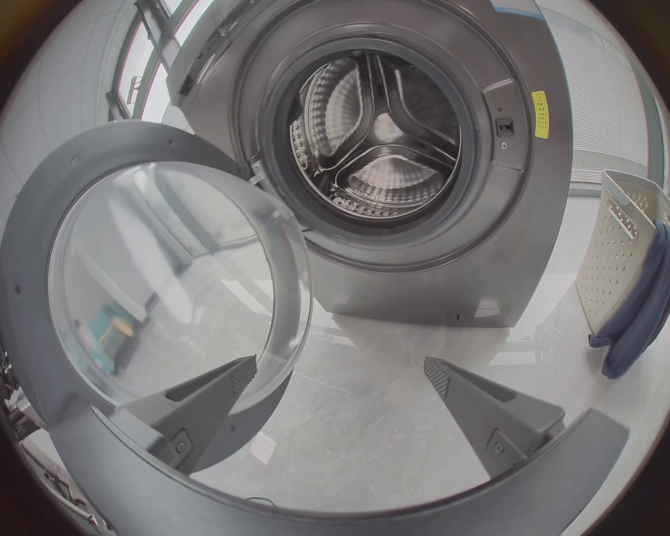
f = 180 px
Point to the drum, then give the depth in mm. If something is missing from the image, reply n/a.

(377, 133), 412 millimeters

